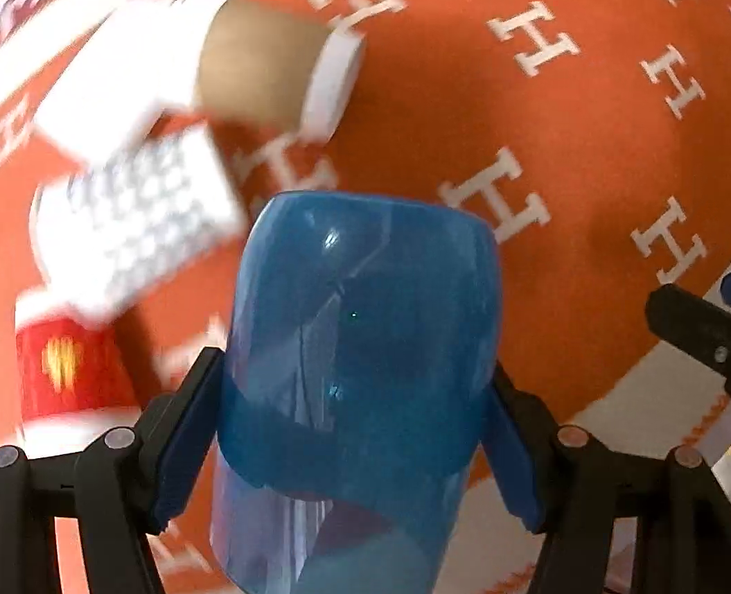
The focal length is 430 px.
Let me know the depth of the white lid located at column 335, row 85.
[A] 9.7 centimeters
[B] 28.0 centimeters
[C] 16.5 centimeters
[C] 16.5 centimeters
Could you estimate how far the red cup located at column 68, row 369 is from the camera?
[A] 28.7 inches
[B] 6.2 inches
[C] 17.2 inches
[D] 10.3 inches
[B] 6.2 inches
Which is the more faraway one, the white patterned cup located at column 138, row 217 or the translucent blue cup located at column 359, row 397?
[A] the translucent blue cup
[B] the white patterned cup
[B] the white patterned cup
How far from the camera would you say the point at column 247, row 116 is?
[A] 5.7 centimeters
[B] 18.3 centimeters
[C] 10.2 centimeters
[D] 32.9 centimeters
[B] 18.3 centimeters
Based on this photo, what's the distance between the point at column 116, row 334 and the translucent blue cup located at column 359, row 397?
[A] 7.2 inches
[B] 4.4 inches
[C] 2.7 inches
[A] 7.2 inches
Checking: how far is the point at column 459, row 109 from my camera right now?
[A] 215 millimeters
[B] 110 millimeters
[A] 215 millimeters
